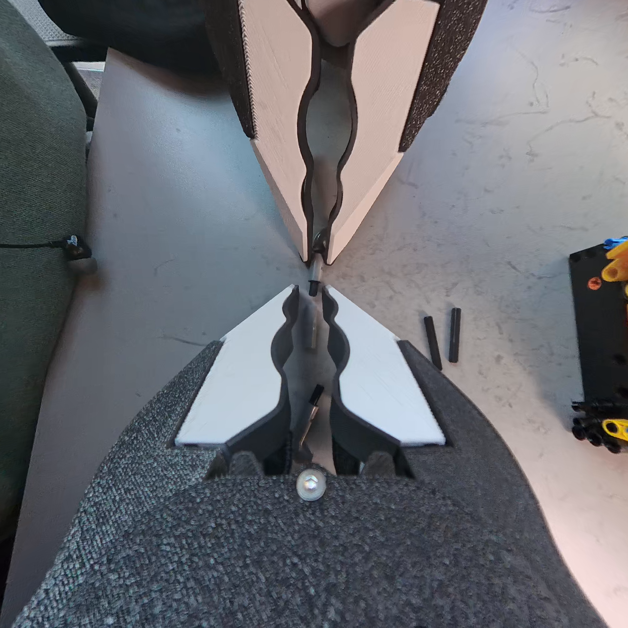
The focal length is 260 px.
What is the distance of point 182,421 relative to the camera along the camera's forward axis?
67 mm

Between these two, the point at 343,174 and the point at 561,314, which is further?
the point at 561,314

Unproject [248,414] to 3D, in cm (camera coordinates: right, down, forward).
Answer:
(-1.7, 2.6, 6.9)

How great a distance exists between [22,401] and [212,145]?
0.179 meters

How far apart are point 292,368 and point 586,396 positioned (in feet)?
0.540

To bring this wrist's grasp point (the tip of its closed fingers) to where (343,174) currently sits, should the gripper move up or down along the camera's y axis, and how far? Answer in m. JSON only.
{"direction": "up", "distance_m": 0.046}

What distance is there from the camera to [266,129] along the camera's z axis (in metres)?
0.108

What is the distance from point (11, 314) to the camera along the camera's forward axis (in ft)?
0.423

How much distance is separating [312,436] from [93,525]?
11.1cm

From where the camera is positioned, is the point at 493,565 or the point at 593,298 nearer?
the point at 493,565

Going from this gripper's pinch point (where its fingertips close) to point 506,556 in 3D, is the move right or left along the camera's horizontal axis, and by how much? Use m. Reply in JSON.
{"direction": "right", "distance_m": 0.031}

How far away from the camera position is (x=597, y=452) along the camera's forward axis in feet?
0.479

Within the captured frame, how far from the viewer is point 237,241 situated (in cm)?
16.0

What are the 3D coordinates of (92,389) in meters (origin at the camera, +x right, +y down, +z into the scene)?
(-0.127, 0.043, 0.151)

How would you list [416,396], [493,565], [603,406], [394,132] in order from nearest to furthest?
[493,565], [416,396], [394,132], [603,406]

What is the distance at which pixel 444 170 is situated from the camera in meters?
0.163

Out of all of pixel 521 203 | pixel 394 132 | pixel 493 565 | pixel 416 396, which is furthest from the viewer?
pixel 521 203

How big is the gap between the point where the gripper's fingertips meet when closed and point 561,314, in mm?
145

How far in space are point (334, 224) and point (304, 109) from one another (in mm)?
48

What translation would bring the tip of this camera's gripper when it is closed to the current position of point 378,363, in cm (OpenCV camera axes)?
(2.1, 3.0, -6.7)

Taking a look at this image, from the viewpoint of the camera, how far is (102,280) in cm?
15.7

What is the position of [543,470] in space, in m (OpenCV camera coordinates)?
(0.127, 0.086, 0.145)

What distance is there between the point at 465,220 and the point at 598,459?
15.2 centimetres

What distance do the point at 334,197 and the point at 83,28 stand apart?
194 mm

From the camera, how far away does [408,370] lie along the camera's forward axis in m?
0.083

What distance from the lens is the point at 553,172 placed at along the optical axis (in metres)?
0.162

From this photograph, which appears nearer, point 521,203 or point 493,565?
point 493,565
